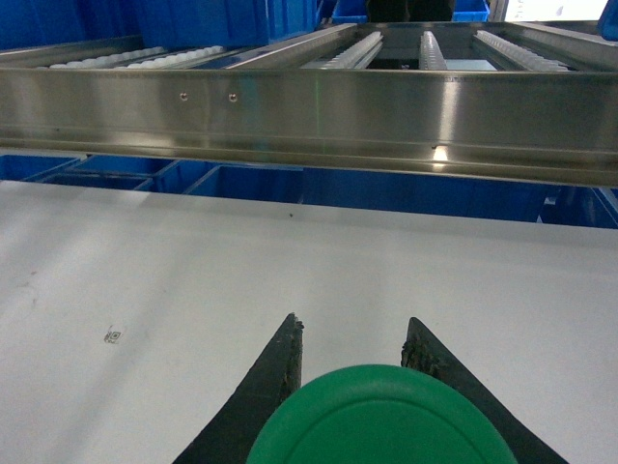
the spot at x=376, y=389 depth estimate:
6 cm
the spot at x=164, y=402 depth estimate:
31 cm
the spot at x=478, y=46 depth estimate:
100 cm
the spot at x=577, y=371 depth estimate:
32 cm
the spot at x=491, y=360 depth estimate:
33 cm
